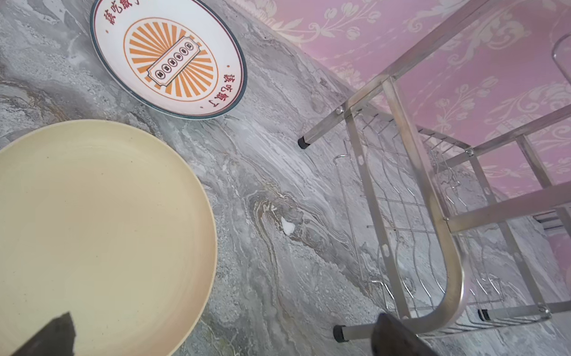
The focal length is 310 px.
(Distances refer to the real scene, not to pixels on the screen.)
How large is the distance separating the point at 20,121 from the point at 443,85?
0.676m

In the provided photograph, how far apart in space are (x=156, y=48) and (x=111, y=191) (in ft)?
0.609

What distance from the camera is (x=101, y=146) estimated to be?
10.17 inches

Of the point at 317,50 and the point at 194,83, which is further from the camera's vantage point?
the point at 317,50

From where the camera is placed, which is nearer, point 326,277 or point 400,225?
point 326,277

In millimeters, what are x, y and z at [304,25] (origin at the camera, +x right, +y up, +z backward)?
(30, 260, -560)

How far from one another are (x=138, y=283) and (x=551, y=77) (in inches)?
28.37

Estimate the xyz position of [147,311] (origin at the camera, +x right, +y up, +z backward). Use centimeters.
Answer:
(-11.6, -10.4, -24.7)

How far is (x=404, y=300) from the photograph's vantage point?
32.7cm

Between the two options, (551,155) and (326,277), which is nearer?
(326,277)

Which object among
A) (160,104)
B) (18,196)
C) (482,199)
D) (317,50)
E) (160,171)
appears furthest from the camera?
(482,199)

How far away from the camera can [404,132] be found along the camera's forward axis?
1.092 ft

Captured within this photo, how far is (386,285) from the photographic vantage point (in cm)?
45.4

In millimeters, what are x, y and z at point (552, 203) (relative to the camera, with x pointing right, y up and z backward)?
(174, -14, -250)

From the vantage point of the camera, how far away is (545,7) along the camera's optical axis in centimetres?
52.6

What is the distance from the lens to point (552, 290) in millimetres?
783

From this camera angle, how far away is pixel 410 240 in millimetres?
537

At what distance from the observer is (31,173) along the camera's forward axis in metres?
0.215

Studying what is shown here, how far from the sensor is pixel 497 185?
0.869 meters

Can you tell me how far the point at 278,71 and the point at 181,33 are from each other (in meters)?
0.169

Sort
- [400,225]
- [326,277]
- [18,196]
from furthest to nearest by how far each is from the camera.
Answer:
1. [400,225]
2. [326,277]
3. [18,196]

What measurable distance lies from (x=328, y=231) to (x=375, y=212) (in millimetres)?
84

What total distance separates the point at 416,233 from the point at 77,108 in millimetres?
520
